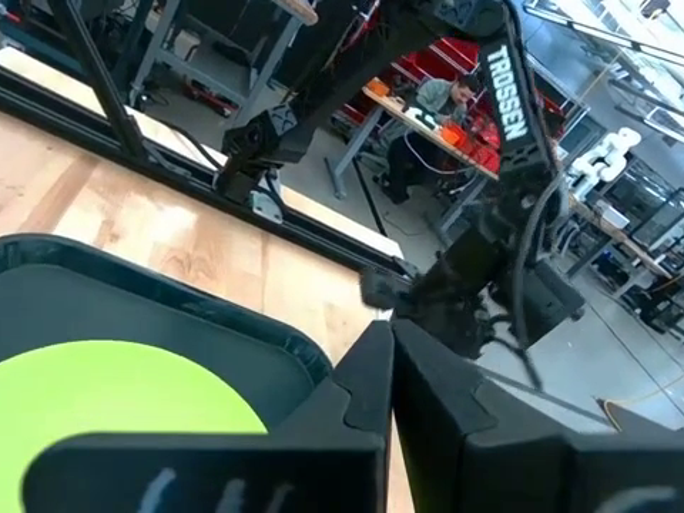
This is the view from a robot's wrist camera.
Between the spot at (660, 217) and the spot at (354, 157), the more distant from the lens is the spot at (660, 217).
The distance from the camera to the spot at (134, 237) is 1.7 feet.
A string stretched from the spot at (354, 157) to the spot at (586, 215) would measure 6.1 feet.
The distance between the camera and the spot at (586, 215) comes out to 11.2 feet.
